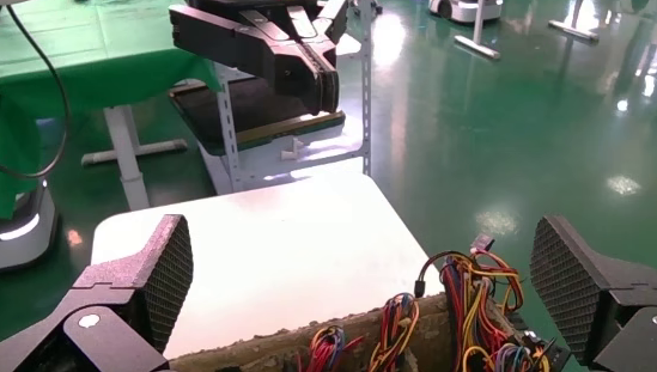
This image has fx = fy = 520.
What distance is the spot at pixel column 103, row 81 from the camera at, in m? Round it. 1.35 meters.
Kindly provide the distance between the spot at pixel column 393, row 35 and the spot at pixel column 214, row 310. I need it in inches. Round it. 142 inches.
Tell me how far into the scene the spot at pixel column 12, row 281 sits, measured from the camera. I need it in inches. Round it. 75 inches.
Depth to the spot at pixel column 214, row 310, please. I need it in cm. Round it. 85 centimeters.
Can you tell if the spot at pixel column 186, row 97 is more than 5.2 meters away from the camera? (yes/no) No.
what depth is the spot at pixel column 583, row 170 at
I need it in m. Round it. 2.40 meters.
